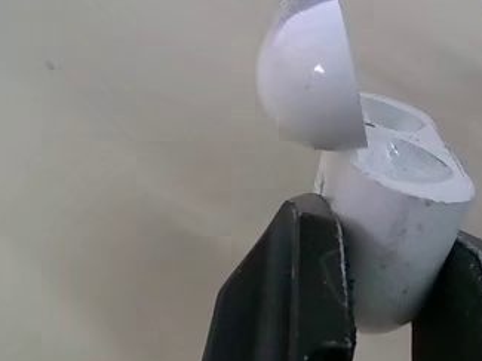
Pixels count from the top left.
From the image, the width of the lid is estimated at 1.3 centimeters.
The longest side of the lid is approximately 2.0 centimeters.
